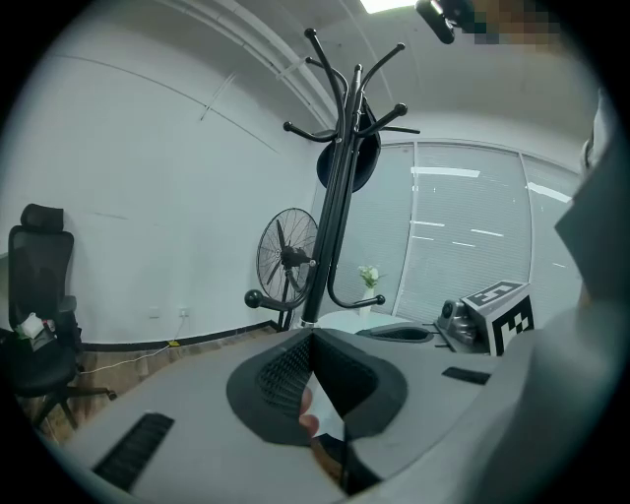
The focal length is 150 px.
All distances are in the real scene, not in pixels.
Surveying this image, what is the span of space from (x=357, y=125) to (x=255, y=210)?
1476 millimetres

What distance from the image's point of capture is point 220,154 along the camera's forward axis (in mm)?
1076

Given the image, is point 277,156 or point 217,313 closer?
point 217,313

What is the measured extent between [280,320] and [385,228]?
131.9 centimetres

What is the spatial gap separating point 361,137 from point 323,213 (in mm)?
177

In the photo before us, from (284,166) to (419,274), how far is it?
1.896 m

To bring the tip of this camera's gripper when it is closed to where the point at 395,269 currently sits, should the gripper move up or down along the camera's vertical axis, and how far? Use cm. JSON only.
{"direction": "down", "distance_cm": 9.7}

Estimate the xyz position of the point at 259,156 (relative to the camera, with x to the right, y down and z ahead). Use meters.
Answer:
(-0.615, -1.053, 1.399)

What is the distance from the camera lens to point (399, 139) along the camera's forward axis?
124.7cm

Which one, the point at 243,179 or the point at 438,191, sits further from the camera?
the point at 243,179

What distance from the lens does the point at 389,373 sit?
1.81 inches

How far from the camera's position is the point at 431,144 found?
1070 millimetres

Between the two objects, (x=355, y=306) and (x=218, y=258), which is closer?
(x=355, y=306)

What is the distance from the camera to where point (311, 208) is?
180.0 centimetres

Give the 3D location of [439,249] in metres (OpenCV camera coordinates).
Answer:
(1.022, -0.022, 1.020)

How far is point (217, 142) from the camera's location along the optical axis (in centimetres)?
101.1

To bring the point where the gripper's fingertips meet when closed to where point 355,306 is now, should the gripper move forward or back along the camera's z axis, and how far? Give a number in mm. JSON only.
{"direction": "forward", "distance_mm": 170}

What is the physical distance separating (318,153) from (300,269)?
5.392 ft

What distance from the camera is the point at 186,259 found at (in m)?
1.023

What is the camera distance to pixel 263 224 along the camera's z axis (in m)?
1.626

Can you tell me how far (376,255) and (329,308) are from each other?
734mm

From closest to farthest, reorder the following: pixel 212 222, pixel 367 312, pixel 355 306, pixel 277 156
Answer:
pixel 355 306 → pixel 367 312 → pixel 212 222 → pixel 277 156

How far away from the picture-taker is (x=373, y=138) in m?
0.298

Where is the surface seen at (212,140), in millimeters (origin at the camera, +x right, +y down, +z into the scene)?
(-920, -997, 971)

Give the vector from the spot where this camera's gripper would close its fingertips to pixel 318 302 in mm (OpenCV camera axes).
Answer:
(-3, 40, 154)

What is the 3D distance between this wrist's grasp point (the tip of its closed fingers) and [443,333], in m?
0.140

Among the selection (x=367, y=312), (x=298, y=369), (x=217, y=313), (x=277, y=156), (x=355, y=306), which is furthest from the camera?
(x=277, y=156)
